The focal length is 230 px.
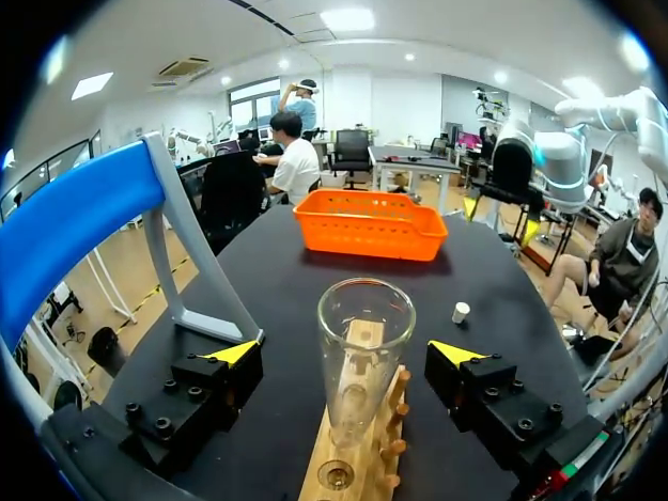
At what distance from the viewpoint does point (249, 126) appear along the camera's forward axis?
5.03 meters

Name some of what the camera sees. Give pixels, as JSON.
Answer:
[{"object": "clear test tube", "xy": [358, 359]}]

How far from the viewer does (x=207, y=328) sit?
0.891 ft

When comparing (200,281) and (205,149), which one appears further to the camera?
(205,149)

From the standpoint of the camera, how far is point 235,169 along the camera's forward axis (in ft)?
3.07

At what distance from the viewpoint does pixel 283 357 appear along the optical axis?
9.96 inches

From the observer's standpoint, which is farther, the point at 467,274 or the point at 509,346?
the point at 467,274

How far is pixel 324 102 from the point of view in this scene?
14.297 ft

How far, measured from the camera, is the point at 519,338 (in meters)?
0.24

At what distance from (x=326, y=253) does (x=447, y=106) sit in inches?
207.24

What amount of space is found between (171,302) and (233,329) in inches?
4.25

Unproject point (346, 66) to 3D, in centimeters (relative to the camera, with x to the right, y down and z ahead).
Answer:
(22.8, -397.5, 369.1)

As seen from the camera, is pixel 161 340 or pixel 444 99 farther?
pixel 444 99

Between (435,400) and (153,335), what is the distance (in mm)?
414

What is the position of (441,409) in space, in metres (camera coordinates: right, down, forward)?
(0.115, 0.170, 0.178)

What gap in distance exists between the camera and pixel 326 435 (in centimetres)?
11.0

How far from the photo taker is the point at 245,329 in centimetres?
25.0

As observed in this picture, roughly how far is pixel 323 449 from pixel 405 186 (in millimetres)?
3772
